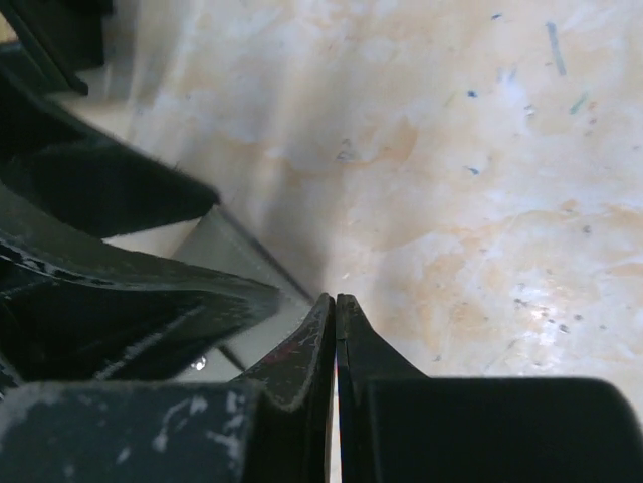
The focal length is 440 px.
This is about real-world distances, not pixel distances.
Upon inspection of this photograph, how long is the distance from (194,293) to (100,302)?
0.03 metres

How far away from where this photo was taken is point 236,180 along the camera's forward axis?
219 mm

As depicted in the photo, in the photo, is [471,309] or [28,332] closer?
[28,332]

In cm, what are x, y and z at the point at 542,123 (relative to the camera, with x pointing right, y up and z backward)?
(9.5, 5.1, -18.1)

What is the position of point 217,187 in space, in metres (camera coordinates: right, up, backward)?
(-0.052, 0.027, -0.222)

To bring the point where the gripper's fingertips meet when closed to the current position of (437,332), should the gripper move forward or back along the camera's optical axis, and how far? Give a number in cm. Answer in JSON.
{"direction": "forward", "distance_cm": 4.3}

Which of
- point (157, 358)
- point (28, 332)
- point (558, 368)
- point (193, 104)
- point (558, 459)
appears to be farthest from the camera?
point (193, 104)

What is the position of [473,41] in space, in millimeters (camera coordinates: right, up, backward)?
(68, 89, -189)

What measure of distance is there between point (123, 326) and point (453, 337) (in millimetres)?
132

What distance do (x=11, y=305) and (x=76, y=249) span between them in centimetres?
2.2

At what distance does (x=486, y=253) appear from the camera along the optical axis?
0.19 metres

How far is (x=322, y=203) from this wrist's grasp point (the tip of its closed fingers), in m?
0.07

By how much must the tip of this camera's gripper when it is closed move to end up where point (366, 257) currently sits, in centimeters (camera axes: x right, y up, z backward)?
(1.5, 1.4, -5.2)

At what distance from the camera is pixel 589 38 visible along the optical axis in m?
0.18

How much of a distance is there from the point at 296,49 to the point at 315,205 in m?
0.08

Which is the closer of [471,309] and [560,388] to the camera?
[560,388]

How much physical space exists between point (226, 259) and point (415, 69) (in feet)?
0.41

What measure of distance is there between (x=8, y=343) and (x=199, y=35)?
0.577 feet

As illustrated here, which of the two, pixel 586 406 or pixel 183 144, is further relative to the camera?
pixel 183 144

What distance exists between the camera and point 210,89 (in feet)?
0.73

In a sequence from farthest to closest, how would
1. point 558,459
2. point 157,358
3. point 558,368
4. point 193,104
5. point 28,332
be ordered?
point 193,104, point 558,368, point 157,358, point 28,332, point 558,459

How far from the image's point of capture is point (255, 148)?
0.711 feet

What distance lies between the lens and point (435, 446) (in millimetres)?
30

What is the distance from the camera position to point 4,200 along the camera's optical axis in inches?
3.71

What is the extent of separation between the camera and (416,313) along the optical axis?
7.64 inches

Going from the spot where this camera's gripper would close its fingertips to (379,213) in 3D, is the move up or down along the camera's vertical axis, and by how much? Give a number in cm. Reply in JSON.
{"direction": "up", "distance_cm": 3.4}

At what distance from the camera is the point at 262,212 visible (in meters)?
0.21
